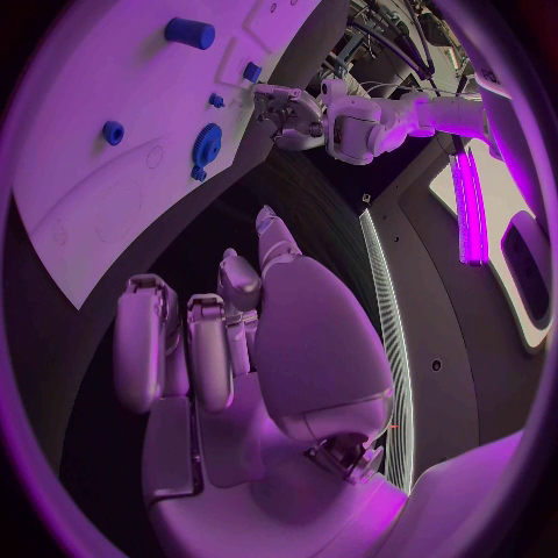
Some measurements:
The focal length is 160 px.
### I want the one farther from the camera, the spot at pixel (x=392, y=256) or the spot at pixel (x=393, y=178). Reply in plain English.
I think the spot at pixel (x=393, y=178).

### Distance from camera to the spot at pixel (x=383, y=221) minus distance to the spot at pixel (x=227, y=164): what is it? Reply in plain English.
I'd say 1.69 m.

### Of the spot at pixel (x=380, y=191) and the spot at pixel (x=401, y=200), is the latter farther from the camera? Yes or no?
no

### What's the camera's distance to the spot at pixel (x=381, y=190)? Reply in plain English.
The camera is 2.19 m from the spot at pixel (x=381, y=190).

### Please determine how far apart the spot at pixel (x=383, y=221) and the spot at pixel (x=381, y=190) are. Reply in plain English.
Somewhere around 0.58 m.

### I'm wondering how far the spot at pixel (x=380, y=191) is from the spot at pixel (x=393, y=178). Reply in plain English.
Around 0.32 m, point to point.

